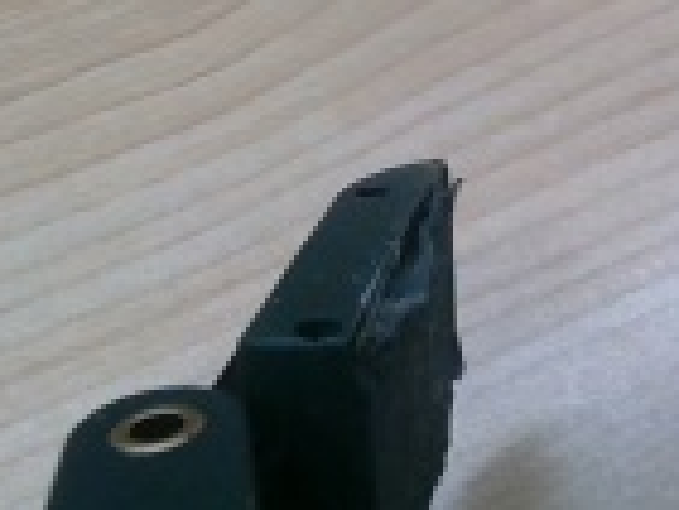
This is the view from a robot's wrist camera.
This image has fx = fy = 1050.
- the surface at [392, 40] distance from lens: 0.159 metres
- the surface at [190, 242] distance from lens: 0.148 metres
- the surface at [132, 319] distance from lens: 0.143 metres
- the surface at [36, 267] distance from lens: 0.153 metres
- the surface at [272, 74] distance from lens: 0.161 metres
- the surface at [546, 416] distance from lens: 0.121 metres
